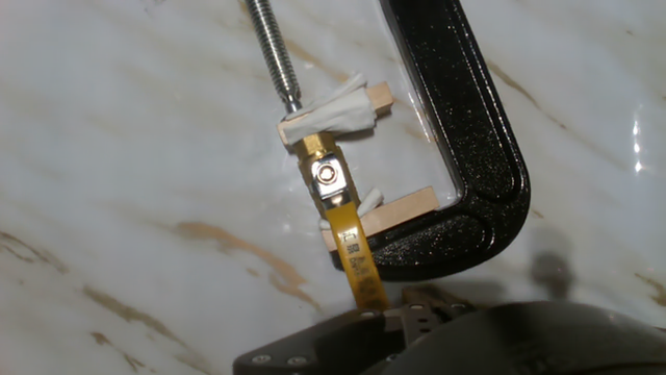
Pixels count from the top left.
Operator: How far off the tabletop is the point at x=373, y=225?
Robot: about 0.028m
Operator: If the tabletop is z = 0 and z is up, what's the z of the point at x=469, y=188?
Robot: about 0.017m
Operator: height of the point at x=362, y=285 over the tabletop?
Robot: about 0.066m
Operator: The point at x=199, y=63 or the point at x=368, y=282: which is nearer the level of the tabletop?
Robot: the point at x=199, y=63
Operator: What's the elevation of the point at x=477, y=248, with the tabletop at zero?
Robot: about 0.016m
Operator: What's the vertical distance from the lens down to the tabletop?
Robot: about 0.319m
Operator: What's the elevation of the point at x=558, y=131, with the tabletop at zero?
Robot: about 0.000m
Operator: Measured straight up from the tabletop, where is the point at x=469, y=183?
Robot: about 0.018m
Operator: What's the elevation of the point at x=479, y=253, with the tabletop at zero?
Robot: about 0.016m
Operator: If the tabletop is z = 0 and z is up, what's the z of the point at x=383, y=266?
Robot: about 0.018m
